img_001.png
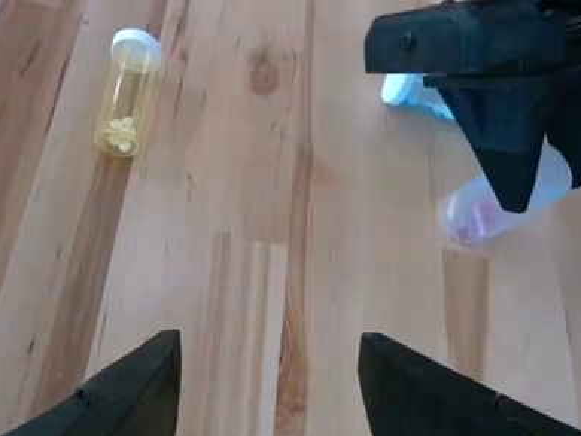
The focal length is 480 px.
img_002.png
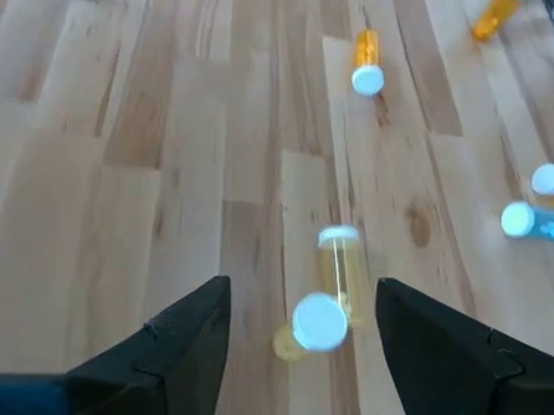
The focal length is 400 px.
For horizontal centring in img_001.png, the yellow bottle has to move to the right.
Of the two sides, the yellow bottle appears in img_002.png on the right.
